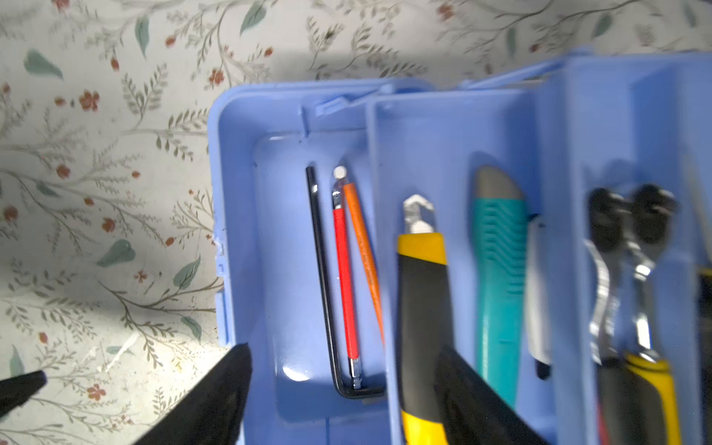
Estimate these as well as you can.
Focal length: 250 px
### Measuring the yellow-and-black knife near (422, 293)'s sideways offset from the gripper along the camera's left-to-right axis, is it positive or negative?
Positive.

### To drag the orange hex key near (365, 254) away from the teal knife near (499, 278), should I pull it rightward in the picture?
No.

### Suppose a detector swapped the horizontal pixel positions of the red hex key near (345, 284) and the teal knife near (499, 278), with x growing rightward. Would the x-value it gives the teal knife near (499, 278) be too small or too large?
Too small.

